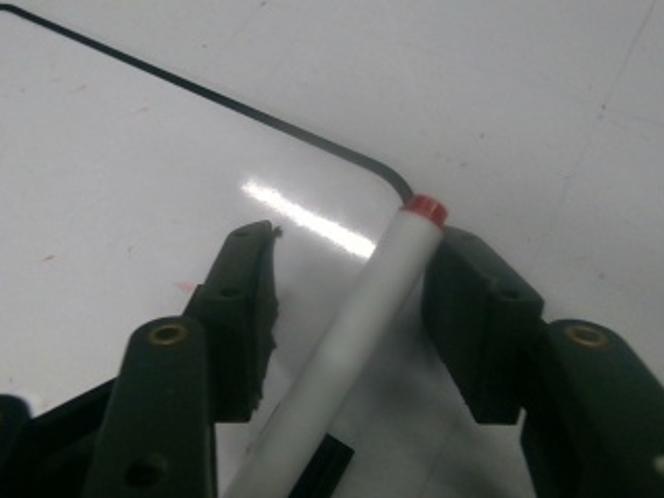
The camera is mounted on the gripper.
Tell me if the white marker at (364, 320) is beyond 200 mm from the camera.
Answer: no
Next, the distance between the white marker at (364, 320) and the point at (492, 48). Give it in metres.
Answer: ~0.107 m
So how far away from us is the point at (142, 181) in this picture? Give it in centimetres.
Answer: ~13.1 cm
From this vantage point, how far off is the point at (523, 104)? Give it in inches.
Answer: ~5.3 in
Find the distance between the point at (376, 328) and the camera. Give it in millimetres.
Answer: ~86 mm
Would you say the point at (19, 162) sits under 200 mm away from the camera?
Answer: yes
